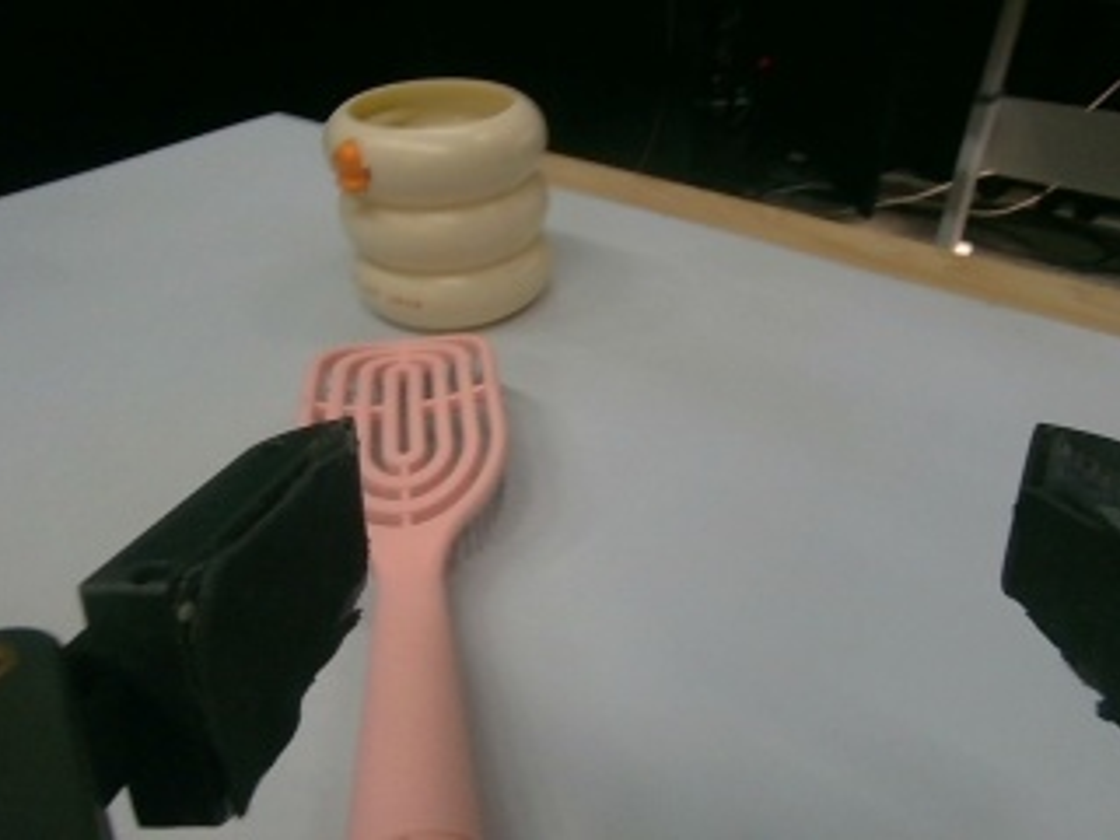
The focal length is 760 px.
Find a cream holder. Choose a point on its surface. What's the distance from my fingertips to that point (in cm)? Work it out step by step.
Where the fingertips would meet: pixel (668, 463), depth ≈ 11.2 cm
Cream holder: pixel (435, 141), depth ≈ 32.2 cm
Forward = object depth − fingertip depth = 32.2 − 11.2 = 21.0 cm
Right of the fingertips ≈ -8.2 cm
Down from the fingertips ≈ -12.4 cm
Straight-line distance = √(forward² + right² + down²) = √(21.0² + (-8.2)² + (-12.4)²) = 25.7 cm
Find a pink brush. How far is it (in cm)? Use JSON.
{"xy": [414, 390], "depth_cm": 28.9}
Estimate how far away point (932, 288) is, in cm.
41.4
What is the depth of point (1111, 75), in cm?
151.6
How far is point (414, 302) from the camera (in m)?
0.363
